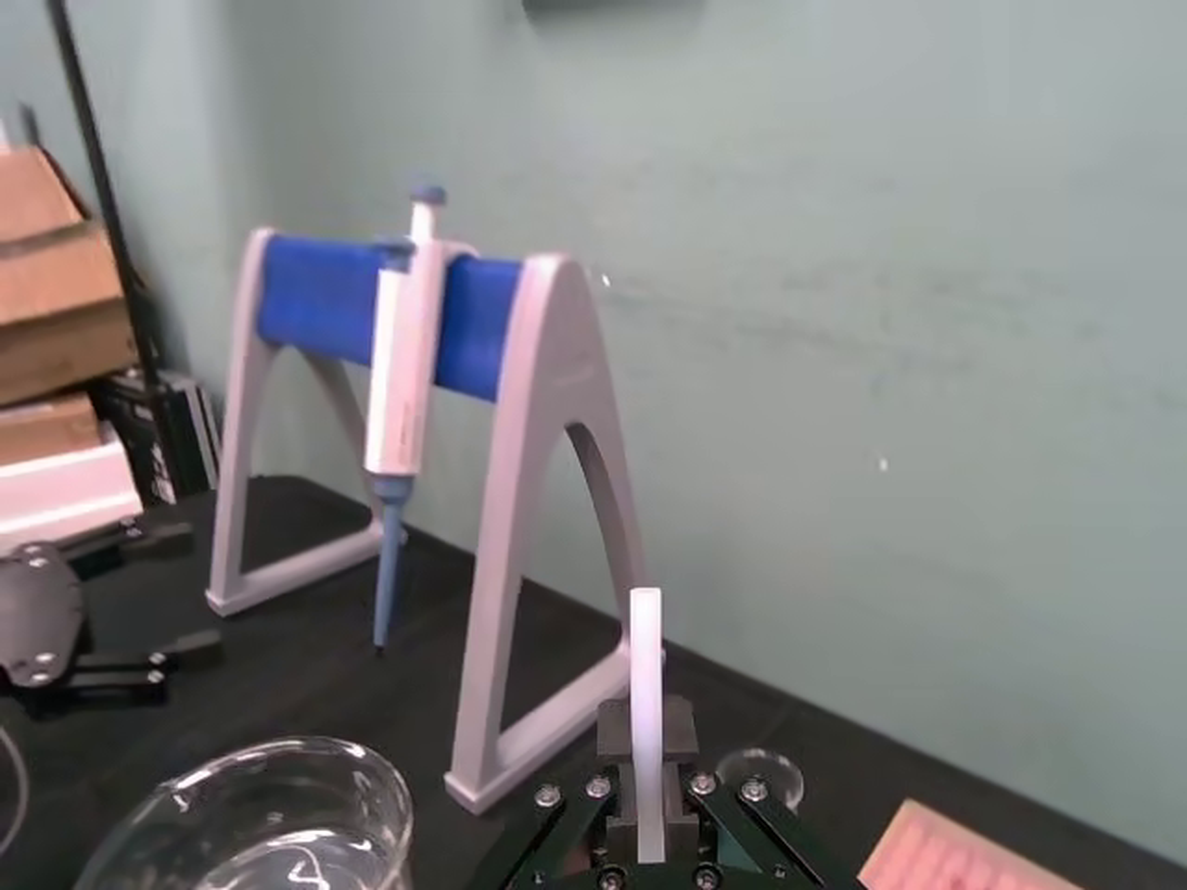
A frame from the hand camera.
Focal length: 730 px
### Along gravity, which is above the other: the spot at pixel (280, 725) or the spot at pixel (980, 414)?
The spot at pixel (980, 414)

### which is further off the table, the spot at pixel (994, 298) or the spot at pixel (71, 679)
The spot at pixel (994, 298)

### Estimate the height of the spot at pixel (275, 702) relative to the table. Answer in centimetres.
Approximately 0.0 centimeters

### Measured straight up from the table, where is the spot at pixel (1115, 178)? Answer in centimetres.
Approximately 29.9 centimeters

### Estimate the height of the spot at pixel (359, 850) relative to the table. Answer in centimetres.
Approximately 8.2 centimeters

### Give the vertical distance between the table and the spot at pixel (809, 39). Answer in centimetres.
Approximately 40.2 centimeters

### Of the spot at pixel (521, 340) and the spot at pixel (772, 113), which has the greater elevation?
The spot at pixel (772, 113)

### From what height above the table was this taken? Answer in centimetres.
Approximately 31.2 centimeters

